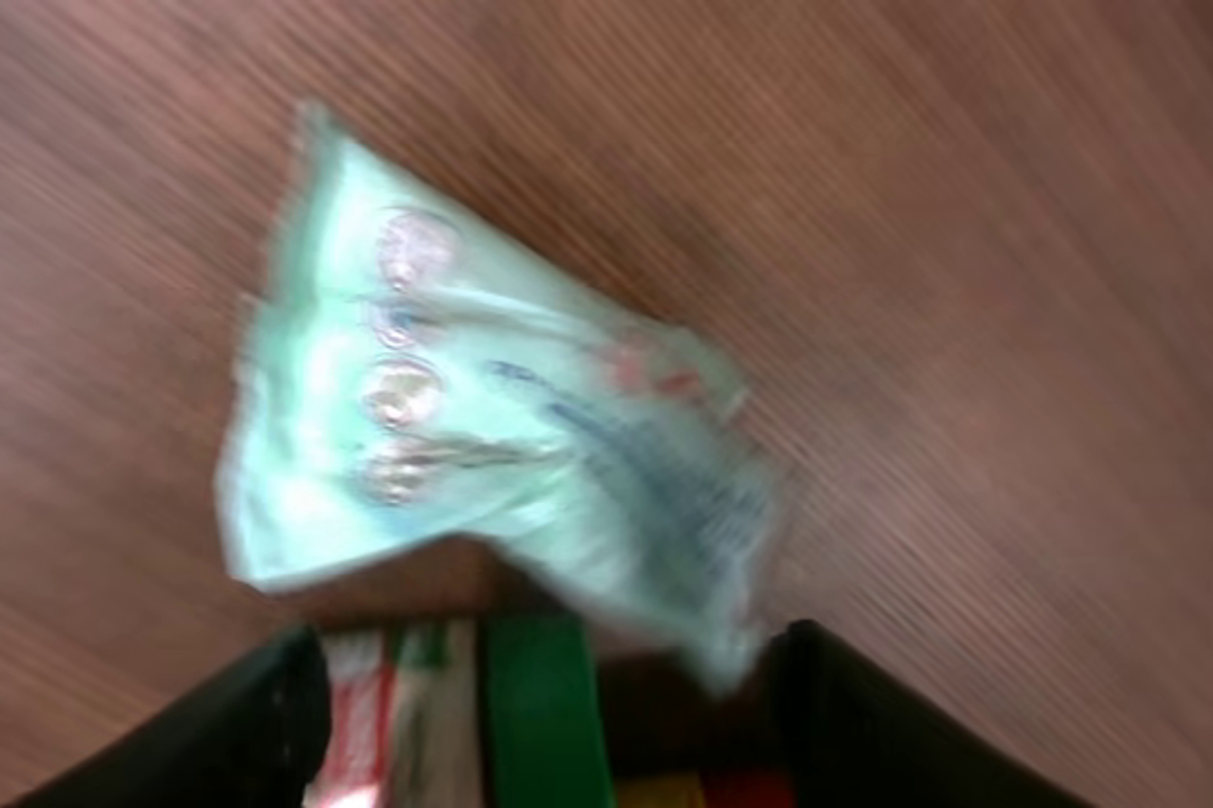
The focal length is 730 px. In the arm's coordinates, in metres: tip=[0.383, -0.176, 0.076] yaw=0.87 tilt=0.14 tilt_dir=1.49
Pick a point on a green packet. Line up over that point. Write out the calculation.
Green packet: pixel (477, 405)
Spot straight below the gripper: (514, 429)
Offset right in the image ≈ -0.008 m
Offset up in the image ≈ 0.006 m
Image right, in the arm's axes = (cos(yaw), sin(yaw)) = (cos(0.87), sin(0.87)) = (0.645, 0.764)
Image up, in the arm's axes = (-sin(yaw), cos(yaw)) = (-0.764, 0.645)
Move = offset right * image right + offset up * image up = -0.008 * (0.645, 0.764) + 0.006 * (-0.764, 0.645) = (-0.010, -0.002) m
Target = tip + move = (0.383, -0.176) + (-0.010, -0.002) = (0.373, -0.178) m
Distance to move = sqrt((-0.010)^2 + (-0.002)^2) = 0.010 m
Already lined up (within 0.02 m)? 0.010 < 0.02, so yes
